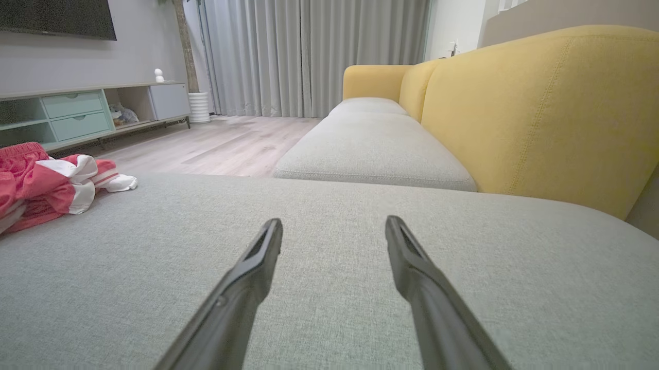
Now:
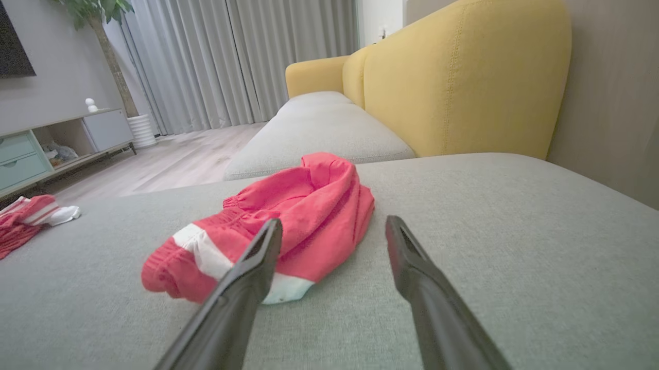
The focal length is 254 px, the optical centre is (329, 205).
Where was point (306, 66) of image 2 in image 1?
[366, 69]
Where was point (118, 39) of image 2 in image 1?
[193, 18]
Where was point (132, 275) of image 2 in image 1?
[181, 269]
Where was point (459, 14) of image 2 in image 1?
[563, 46]
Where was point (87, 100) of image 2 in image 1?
[156, 71]
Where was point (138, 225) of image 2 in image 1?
[192, 212]
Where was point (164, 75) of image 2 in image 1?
[229, 58]
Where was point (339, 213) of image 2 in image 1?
hidden
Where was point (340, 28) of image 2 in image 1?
[407, 36]
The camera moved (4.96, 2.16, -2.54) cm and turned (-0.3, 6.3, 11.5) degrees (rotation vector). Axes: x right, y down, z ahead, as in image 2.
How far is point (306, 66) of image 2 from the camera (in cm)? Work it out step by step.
In image 1: (366, 69)
Lens distortion: small
With the camera's turn undone = (366, 69) rotated by (0.3, -6.3, -11.5) degrees = (310, 66)
Disparity in x = 310 - 306 = 4 px, too small to triangulate
Estimated depth ≈ 272.2 cm
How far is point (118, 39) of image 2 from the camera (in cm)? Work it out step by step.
In image 1: (193, 18)
Lens distortion: too large to triangulate
Estimated depth ≈ 312.2 cm
